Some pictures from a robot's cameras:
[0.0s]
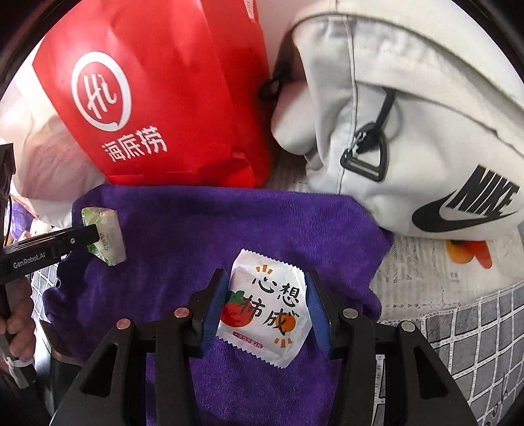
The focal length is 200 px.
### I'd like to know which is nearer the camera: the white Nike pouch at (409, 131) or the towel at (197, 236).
white Nike pouch

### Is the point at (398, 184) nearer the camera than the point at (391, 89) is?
no

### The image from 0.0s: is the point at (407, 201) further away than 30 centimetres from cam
no

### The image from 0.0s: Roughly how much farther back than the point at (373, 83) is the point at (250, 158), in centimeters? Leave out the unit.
7.6

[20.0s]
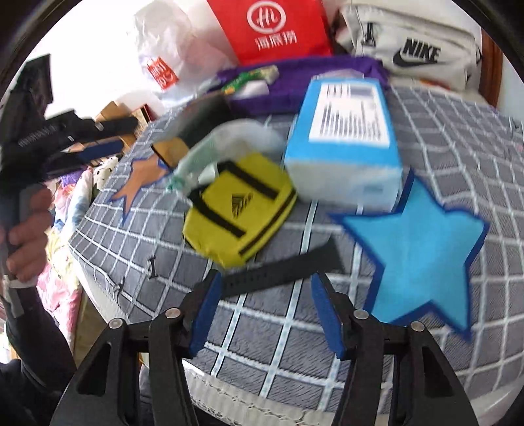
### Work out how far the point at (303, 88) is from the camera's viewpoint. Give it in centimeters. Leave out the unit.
29.8

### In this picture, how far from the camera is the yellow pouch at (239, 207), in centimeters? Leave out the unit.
17.8

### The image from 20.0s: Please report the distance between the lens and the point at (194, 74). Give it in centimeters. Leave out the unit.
36.9

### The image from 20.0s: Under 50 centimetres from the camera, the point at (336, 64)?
yes

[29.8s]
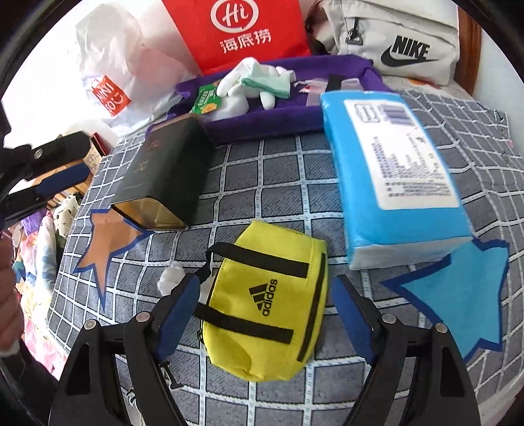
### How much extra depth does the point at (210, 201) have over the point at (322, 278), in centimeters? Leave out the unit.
7.7

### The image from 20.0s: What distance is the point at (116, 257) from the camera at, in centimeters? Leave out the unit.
23.6

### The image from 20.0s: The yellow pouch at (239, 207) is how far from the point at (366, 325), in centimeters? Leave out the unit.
14.0

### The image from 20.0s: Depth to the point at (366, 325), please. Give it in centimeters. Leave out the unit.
6.6

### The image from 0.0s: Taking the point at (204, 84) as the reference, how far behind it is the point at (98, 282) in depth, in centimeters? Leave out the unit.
7.0

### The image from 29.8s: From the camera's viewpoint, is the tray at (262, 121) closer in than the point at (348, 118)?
no

